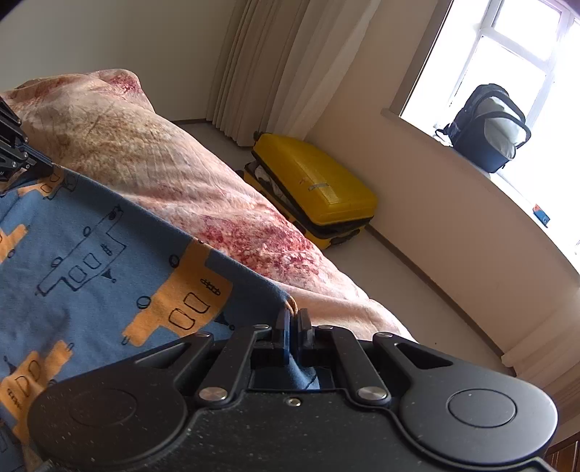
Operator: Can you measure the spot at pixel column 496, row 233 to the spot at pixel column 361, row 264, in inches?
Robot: Approx. 26.6 inches.
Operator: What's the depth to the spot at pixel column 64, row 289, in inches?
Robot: Approx. 4.8 inches.
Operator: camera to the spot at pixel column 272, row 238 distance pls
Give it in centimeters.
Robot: Approx. 22.5 centimeters.
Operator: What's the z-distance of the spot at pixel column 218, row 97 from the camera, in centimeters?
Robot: Approx. 171.9 centimeters.
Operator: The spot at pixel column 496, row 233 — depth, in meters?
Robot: Approx. 0.973 meters.
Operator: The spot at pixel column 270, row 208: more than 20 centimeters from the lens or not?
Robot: Yes.
